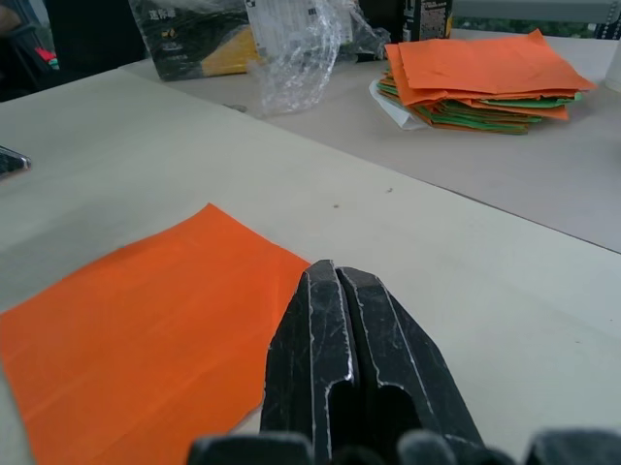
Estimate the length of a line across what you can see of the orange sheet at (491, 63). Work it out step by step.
Actual span ≈ 15.0 cm
Opposite edges: (404, 67), (562, 60)
Span in the image = √((562 − 404)² + (67 − 60)²) = 158 px
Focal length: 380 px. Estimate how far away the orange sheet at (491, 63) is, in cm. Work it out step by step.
Distance = focal length × actual span / span in the image = 380 × 15.0 / 158 = 36.1 cm
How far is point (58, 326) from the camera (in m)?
0.204
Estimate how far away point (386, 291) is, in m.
0.076
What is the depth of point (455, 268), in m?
0.209
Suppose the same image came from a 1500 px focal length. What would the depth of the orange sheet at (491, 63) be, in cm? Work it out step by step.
Distance = focal length × actual span / span in the image = 1500 × 15.0 / 158 = 142.4 cm
